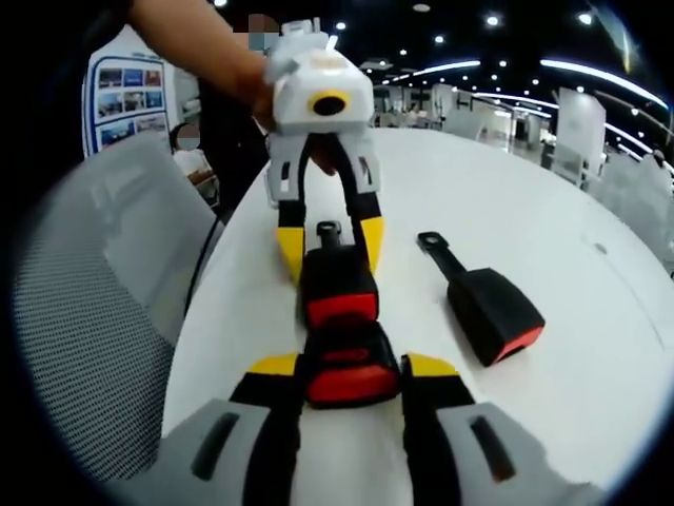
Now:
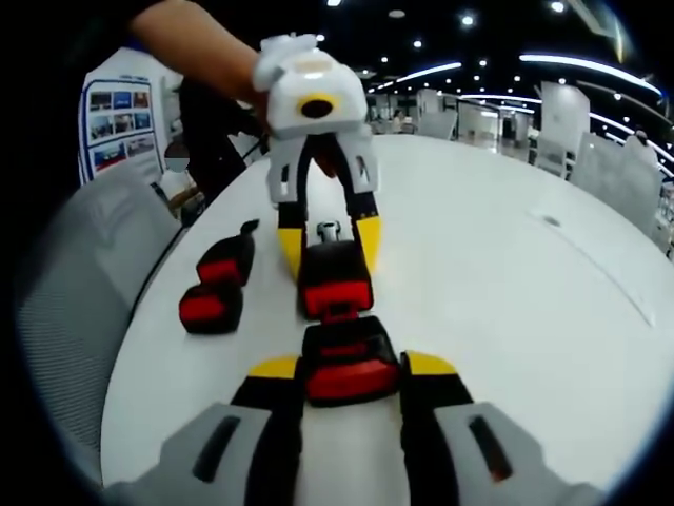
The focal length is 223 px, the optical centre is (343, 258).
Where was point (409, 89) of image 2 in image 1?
[424, 83]
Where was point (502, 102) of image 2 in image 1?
[517, 103]
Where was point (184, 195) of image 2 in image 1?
[199, 176]
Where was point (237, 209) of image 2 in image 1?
hidden
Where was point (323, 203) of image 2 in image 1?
[408, 207]
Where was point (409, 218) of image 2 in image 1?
[504, 237]
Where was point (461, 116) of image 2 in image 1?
[475, 114]
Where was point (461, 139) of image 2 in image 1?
[474, 137]
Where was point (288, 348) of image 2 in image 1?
hidden
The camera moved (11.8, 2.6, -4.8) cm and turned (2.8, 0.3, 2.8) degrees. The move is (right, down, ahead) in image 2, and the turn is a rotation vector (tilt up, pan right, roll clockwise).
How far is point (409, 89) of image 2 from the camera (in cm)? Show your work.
Same point in image 1: (424, 83)
Lens distortion: too large to triangulate
Estimated depth ≈ 433.4 cm
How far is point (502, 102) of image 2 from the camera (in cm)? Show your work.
Same point in image 1: (517, 103)
Lens distortion: too large to triangulate
Estimated depth ≈ 343.9 cm
